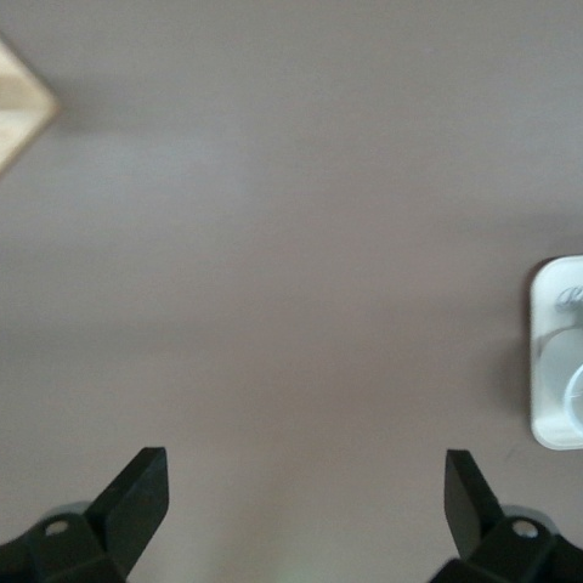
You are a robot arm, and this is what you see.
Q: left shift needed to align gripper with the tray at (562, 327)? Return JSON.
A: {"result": false}
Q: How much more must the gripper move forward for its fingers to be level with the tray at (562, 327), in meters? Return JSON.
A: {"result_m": 0.346}
